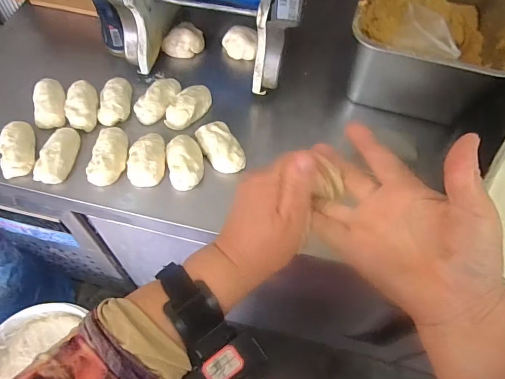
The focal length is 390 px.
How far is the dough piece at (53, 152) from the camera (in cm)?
64.5
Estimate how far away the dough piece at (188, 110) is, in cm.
70.7
